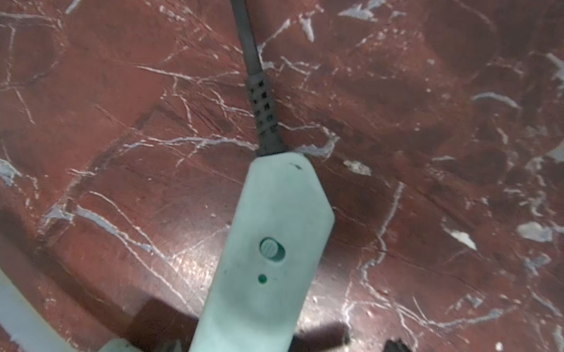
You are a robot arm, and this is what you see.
Prompt: is the camera less than 0.08 meters away from the point at (147, 301)
Write 1 for yes and 0 for no.
Response: 0

Prompt: is the camera less than 0.3 meters away from the point at (92, 49)
Write 1 for yes and 0 for no.
Response: 1

Prompt: is the camera less than 0.07 meters away from the point at (21, 196)
Write 1 for yes and 0 for no.
Response: 0

Prompt: is the camera less than 0.3 meters away from the point at (474, 146)
Write 1 for yes and 0 for no.
Response: 1

Prompt: is the camera less than 0.3 meters away from the point at (199, 66)
Write 1 for yes and 0 for no.
Response: 1

Prompt: is the camera less than 0.2 meters away from the point at (451, 169)
Write 1 for yes and 0 for no.
Response: 1

Prompt: Camera distance of the point at (178, 218)? I need it in m.
Response: About 0.141 meters from the camera.

